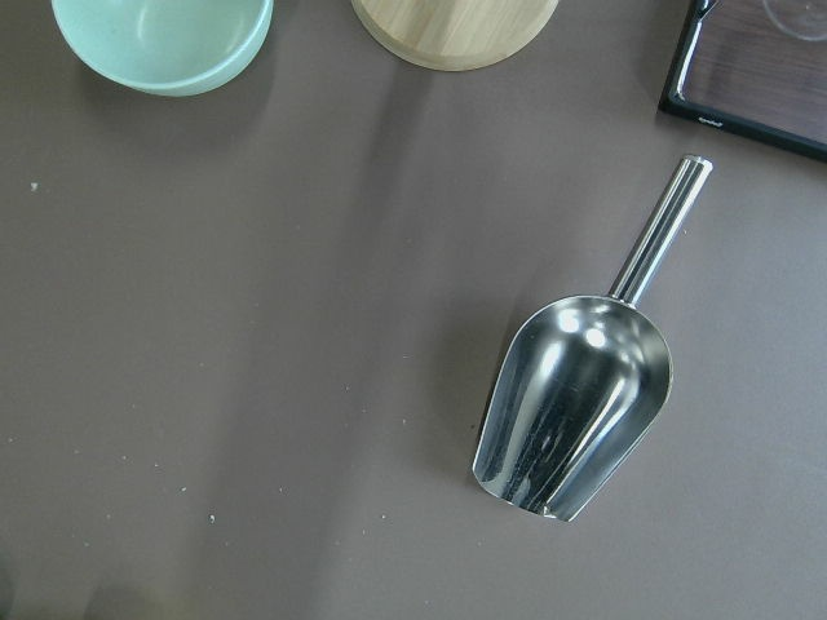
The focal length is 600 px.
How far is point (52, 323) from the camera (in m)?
0.404
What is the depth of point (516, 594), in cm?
38.8
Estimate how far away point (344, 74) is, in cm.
40.8
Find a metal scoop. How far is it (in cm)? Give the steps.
Position in the image: (584, 381)
Opposite edges: (559, 301), (671, 373)
Size in pixels = √((671 − 559)² + (373 − 301)²) = 133 px
Actual size ≈ 7.7 cm
Depth = focal length × actual size / size in pixels = 600 × 7.7 / 133 = 34.7 cm
